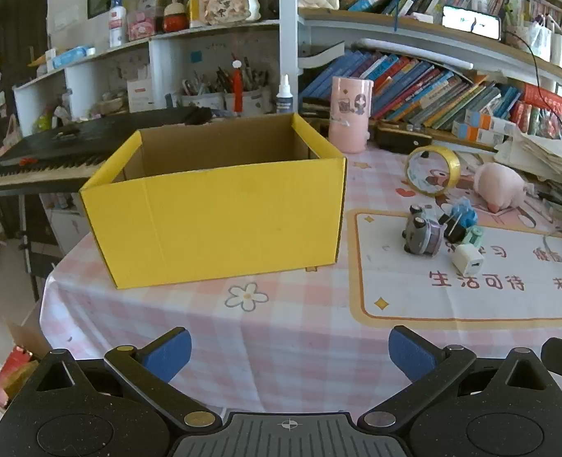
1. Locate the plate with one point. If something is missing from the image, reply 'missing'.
missing
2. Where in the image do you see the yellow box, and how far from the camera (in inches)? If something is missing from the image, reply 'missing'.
(216, 214), 10.3 inches
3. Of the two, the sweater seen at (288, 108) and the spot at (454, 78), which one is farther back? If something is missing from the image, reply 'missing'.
missing
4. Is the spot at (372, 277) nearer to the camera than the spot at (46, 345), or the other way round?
the spot at (372, 277)
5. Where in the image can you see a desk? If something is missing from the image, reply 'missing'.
(290, 342)
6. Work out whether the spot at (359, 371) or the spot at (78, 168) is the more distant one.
the spot at (78, 168)
